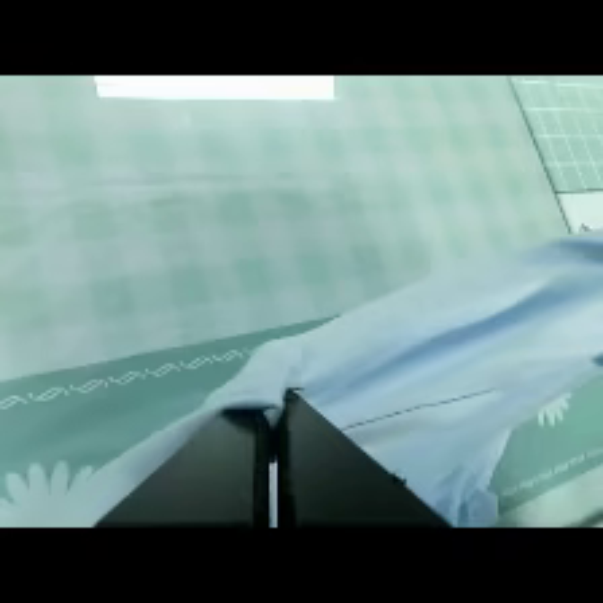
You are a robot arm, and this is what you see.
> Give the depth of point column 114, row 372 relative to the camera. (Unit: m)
0.576 m
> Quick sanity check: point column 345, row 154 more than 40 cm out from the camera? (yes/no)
yes
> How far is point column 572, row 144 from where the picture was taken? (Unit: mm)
1049 mm
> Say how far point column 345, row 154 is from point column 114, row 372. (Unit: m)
0.407 m
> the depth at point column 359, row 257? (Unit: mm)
760 mm
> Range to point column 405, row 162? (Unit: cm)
84.9 cm
